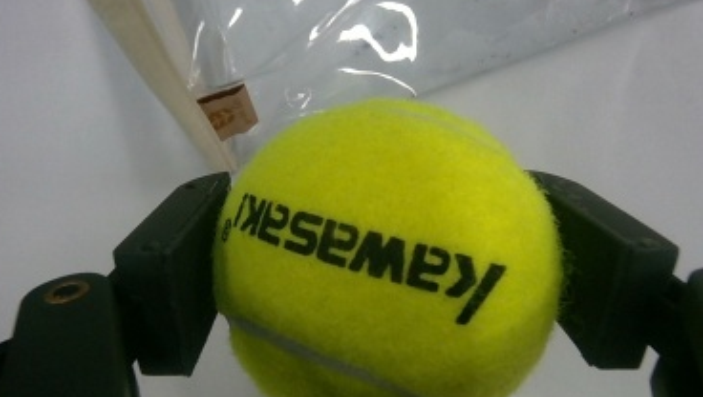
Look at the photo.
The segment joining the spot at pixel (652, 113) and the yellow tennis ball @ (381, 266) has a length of 7.2 inches.
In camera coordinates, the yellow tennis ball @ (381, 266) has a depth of 2.6 inches.
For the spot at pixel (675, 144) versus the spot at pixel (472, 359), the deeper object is the spot at pixel (675, 144).
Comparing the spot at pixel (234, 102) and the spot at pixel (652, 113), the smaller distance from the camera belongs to the spot at pixel (234, 102).
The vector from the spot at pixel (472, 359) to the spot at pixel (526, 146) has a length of 5.8 inches.
